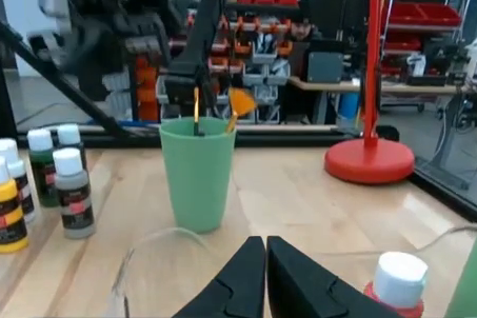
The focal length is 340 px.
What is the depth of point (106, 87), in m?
2.629
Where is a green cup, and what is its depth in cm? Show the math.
Location: (197, 156)
Opposite edges: (166, 175), (229, 175)
Span in pixels = 229 − 166 = 63 px
Physical span ≈ 6.9 cm
Depth = focal length × physical span ÷ span in pixels = 340 × 6.9 ÷ 63 = 37.2 cm
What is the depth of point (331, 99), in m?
2.620
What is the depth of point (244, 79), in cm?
218.1
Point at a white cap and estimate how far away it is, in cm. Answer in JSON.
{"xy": [402, 267], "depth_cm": 19.5}
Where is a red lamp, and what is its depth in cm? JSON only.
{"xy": [370, 161], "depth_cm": 55.7}
